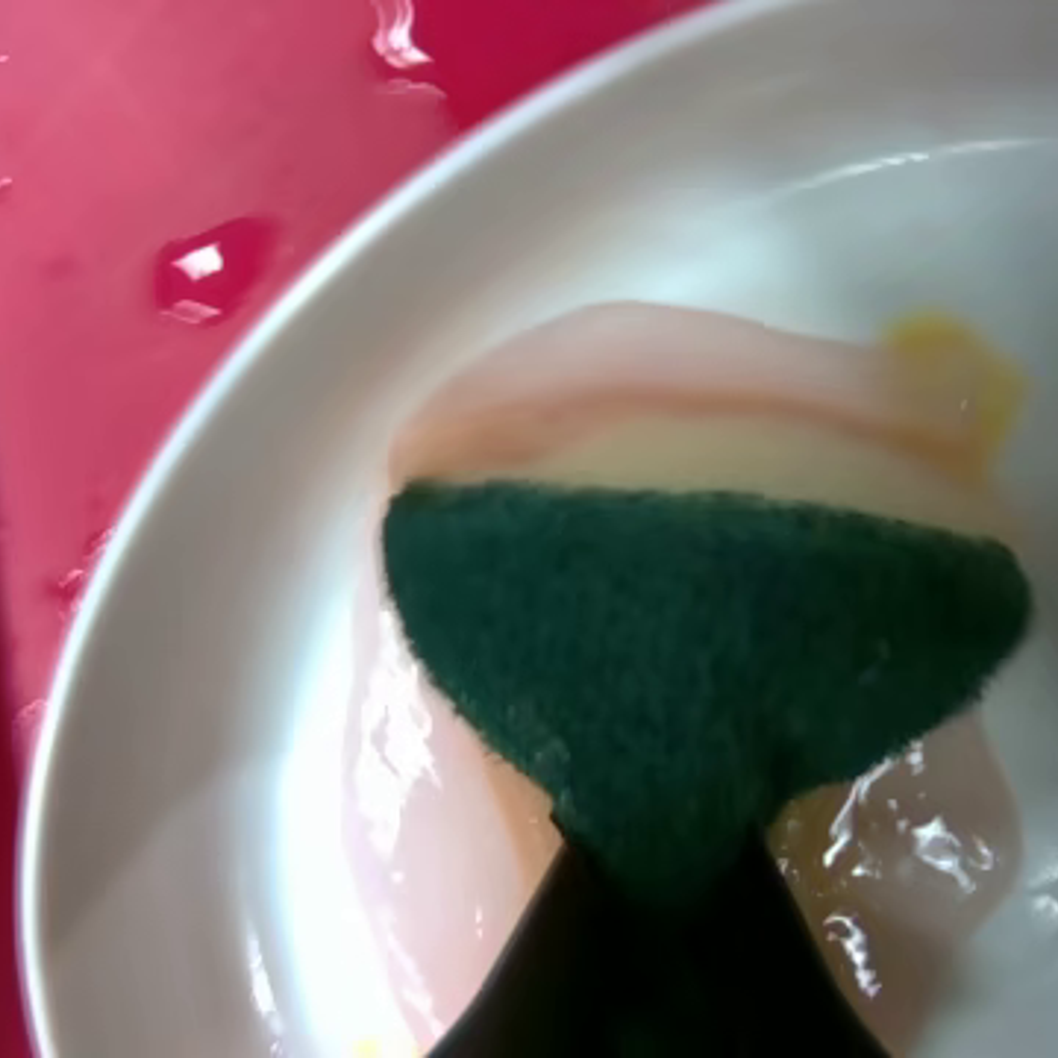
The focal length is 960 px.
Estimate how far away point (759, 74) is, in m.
0.07
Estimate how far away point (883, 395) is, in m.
0.08
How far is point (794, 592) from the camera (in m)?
0.08
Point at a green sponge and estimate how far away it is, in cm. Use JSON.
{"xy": [692, 648], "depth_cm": 7.5}
